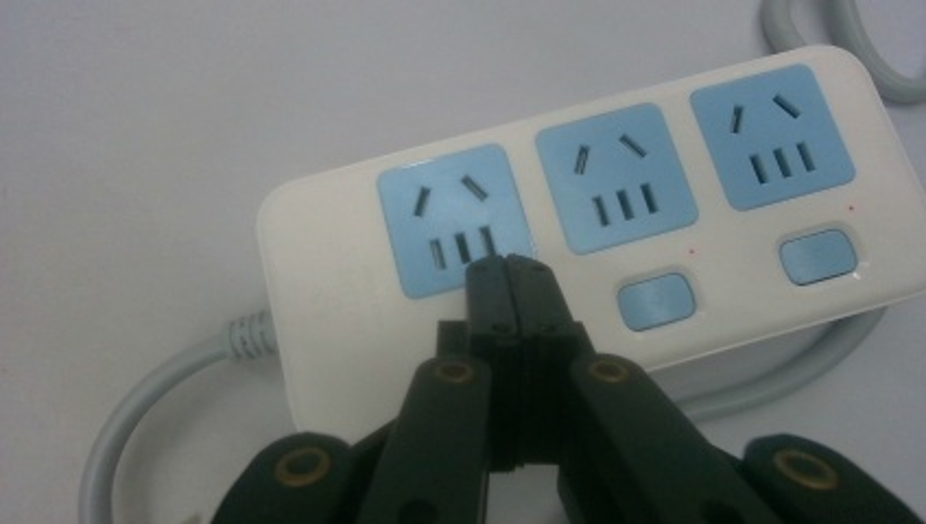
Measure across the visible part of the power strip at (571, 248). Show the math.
Real span ≈ 16.2 cm
Endpoints: (276, 324), (907, 163)
Apparent span = √((907 - 276)² + (324 - 163)²) = 651 px
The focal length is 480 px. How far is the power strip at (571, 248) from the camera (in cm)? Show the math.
Depth = focal length × real span / apparent span = 480 × 16.2 / 651 = 11.9 cm
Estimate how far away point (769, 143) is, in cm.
12.0
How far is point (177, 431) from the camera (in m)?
0.140
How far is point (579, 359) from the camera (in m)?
0.074
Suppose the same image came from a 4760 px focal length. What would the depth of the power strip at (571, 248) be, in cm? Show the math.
Depth = focal length × real span / apparent span = 4760 × 16.2 / 651 = 118.5 cm
